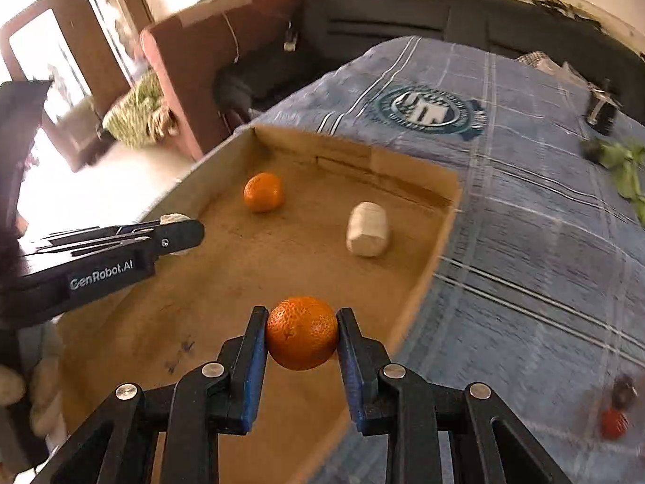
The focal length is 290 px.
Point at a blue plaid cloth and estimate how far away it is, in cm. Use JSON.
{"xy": [519, 305], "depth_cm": 14.9}
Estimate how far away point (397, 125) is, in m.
0.290
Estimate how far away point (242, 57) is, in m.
1.262
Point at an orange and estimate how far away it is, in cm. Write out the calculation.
Location: (302, 326)
Edges: (302, 296), (302, 370)
Size in pixels = 370 - 296 = 74 px
True size ≈ 2.9 cm
Depth = focal length * true size / size in pixels = 290 * 2.9 / 74 = 11.4 cm
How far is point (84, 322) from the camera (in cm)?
18.6
